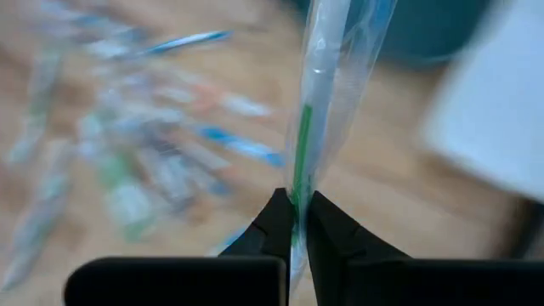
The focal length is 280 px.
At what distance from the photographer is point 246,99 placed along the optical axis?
0.349 m

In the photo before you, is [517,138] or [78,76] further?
[78,76]

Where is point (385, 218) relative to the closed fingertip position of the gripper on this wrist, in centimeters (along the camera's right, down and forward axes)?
(11.7, 5.3, 19.9)

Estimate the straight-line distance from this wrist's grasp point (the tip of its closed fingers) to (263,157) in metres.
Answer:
0.232

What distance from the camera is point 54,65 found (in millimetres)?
411

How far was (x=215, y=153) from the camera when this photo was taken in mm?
352

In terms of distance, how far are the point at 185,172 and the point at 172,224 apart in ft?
0.228

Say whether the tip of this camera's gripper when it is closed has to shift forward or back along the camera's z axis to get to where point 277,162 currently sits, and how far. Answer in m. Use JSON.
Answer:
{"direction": "forward", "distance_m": 0.227}

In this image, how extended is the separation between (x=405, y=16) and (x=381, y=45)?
0.041 meters

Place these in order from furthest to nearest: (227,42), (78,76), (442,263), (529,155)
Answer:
(78,76), (227,42), (529,155), (442,263)

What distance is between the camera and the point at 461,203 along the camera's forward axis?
29.4 centimetres

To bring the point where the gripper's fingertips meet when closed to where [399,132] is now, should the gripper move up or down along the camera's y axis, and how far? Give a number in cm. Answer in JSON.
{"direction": "up", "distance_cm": 4.4}

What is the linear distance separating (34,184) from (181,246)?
0.252 m

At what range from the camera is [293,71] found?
0.340 meters

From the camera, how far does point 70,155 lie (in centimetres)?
39.5

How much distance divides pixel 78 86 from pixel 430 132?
0.475 meters

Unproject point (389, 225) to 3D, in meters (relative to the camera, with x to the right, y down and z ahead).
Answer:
(0.132, 0.080, 0.307)

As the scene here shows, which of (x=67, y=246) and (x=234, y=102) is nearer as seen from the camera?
(x=234, y=102)

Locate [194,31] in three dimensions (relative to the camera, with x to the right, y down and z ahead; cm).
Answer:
(-10.4, -16.6, 36.9)

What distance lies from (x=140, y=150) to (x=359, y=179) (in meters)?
0.286

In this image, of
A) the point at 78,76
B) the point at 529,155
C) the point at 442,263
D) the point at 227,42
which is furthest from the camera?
the point at 78,76

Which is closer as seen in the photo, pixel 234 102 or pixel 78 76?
pixel 234 102

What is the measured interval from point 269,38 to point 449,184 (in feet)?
0.888

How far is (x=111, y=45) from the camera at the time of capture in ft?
1.288

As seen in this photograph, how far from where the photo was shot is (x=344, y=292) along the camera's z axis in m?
0.061

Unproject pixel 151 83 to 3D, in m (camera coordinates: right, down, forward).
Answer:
(-0.164, -0.097, 0.376)

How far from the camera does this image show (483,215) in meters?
0.289
